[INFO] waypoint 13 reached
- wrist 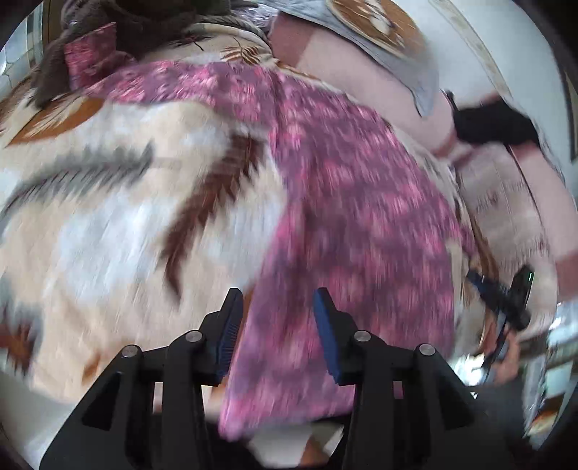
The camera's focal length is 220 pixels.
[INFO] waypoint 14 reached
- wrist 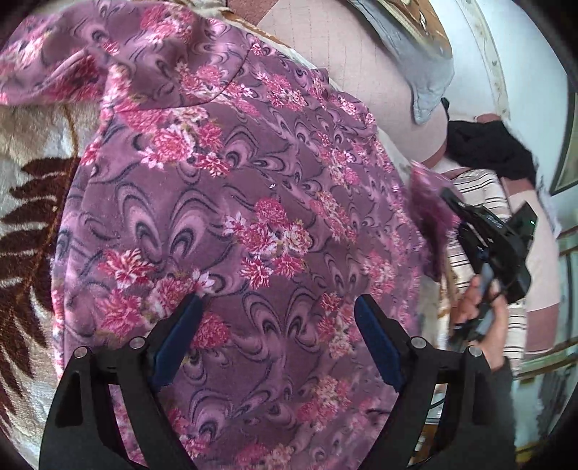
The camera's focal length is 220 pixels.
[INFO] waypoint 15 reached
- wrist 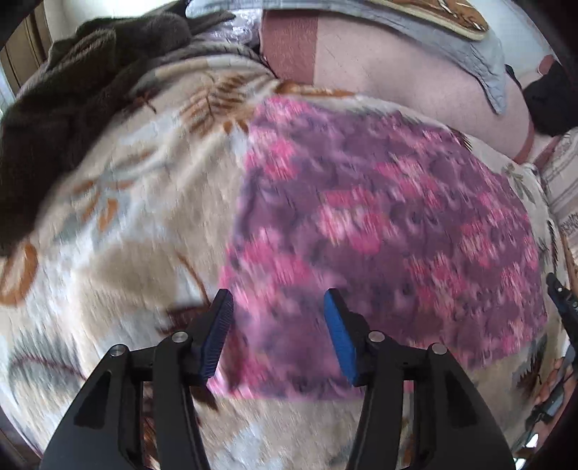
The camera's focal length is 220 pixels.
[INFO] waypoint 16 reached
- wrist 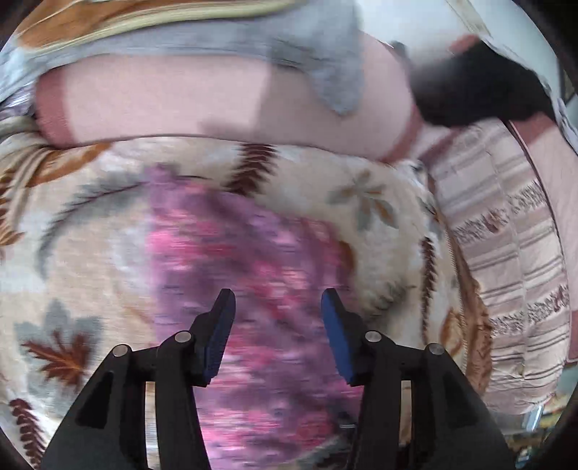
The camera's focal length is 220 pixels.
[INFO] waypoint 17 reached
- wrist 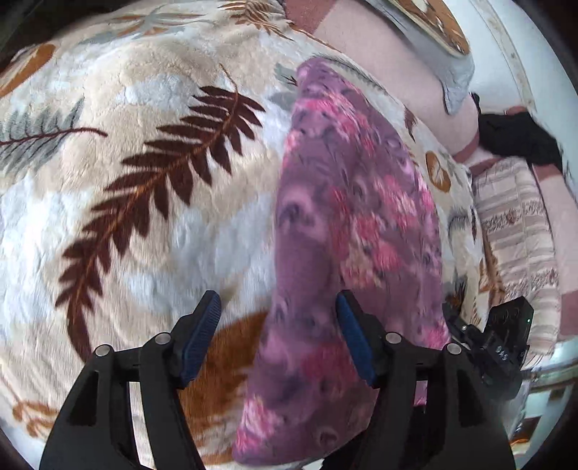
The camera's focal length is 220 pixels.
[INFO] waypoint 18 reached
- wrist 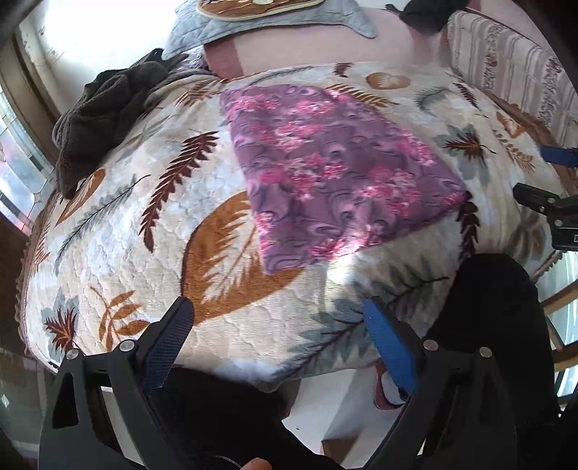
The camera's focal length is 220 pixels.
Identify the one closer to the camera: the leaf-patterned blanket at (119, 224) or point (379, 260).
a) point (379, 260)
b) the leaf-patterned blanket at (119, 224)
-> a) point (379, 260)
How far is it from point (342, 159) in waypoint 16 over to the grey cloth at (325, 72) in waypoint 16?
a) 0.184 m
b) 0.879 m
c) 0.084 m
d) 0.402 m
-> a) 0.184 m
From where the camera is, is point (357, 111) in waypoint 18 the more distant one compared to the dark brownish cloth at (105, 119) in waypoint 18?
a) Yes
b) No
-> b) No
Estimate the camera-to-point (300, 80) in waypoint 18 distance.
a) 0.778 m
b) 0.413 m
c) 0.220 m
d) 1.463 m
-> b) 0.413 m
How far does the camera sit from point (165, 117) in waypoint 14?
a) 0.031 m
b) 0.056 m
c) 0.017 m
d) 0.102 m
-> d) 0.102 m
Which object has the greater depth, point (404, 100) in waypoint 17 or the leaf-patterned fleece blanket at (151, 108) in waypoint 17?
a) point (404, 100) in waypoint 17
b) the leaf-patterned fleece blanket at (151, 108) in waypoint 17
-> a) point (404, 100) in waypoint 17
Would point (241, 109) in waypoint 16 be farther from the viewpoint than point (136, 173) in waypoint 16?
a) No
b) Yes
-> b) Yes
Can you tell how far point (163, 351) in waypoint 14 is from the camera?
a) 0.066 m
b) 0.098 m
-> a) 0.066 m
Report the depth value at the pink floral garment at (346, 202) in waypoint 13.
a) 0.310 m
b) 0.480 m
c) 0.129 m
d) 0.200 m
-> a) 0.310 m
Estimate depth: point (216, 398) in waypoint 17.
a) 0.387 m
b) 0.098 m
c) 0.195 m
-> b) 0.098 m
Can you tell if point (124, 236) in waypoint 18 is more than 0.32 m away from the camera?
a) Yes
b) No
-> b) No
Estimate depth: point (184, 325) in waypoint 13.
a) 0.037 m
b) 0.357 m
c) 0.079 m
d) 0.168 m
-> d) 0.168 m
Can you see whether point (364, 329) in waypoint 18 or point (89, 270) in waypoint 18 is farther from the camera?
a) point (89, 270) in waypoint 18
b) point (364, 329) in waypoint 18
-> a) point (89, 270) in waypoint 18
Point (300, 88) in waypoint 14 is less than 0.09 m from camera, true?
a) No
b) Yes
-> a) No
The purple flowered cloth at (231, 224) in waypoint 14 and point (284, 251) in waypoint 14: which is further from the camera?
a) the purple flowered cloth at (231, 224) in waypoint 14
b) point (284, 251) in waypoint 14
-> b) point (284, 251) in waypoint 14
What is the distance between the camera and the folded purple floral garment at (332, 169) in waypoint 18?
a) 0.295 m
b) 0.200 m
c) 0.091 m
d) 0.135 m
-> b) 0.200 m
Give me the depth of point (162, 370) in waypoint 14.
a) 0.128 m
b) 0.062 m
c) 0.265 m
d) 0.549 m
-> b) 0.062 m
